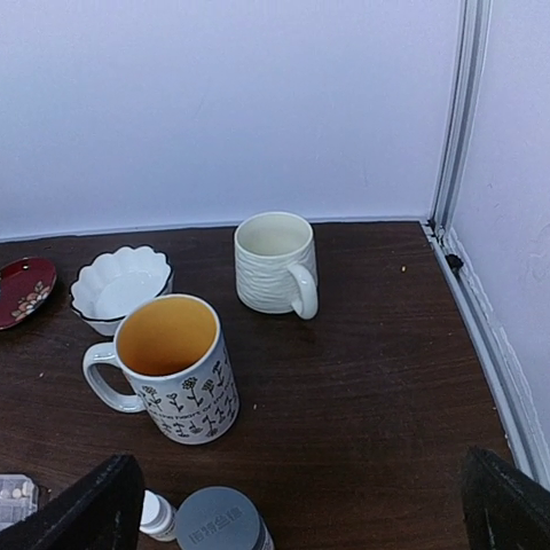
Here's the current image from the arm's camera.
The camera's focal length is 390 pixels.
Operator: What three-part shift, in the hand's frame, reaches the white bottle at (158,512)? Report lengths in metres. Digits only. Count right and up and forward as positive.
Robot: -0.102, -0.168, 0.082
Operator: Should the TCP slide left or right to align with the ribbed white mug at (273,241)?
Robot: left
Operator: Determine the axial distance between the fingertips and the ribbed white mug at (273,241). Report lengths in metres. Digits only.
Robot: 0.386
